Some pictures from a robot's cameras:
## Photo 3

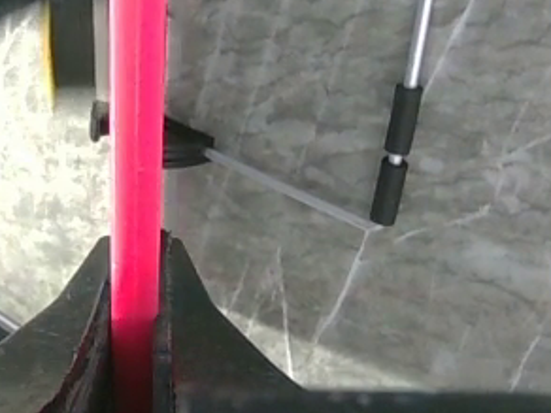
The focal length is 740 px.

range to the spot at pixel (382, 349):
33.7 centimeters.
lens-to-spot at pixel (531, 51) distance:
25.5 centimeters.
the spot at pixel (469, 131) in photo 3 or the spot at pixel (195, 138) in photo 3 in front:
The spot at pixel (469, 131) in photo 3.
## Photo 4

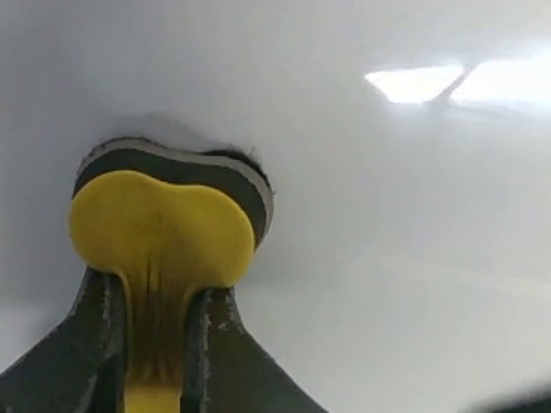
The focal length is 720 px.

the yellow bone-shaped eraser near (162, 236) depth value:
12.4 centimeters.
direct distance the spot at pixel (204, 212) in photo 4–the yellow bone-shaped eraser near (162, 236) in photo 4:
0.9 centimeters.
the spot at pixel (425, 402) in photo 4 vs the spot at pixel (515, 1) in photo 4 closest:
The spot at pixel (515, 1) in photo 4.
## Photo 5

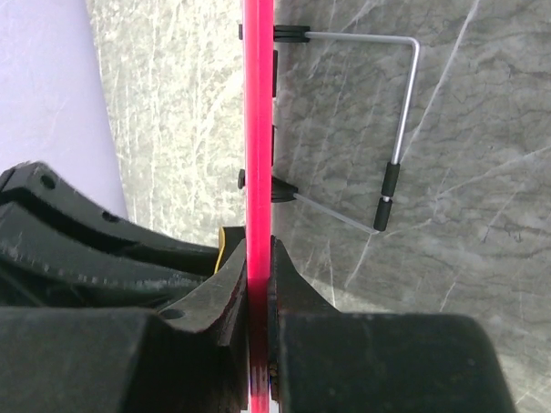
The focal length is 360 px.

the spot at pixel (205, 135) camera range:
47.1 centimeters.
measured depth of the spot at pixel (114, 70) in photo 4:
13.6 centimeters.
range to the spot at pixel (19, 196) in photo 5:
15.6 centimeters.
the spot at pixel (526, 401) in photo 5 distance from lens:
24.9 centimeters.
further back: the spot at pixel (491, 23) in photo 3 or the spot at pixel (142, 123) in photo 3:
The spot at pixel (491, 23) in photo 3.
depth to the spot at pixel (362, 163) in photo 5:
29.9 centimeters.
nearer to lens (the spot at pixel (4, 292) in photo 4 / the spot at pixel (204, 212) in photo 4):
The spot at pixel (204, 212) in photo 4.
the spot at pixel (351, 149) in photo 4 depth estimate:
14.6 centimeters.
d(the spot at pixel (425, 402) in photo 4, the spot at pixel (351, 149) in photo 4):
7.0 centimeters.
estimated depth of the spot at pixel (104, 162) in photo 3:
43.3 centimeters.
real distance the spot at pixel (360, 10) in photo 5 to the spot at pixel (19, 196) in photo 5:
25.1 centimeters.
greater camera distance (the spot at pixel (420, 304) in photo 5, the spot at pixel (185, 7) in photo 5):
The spot at pixel (185, 7) in photo 5.
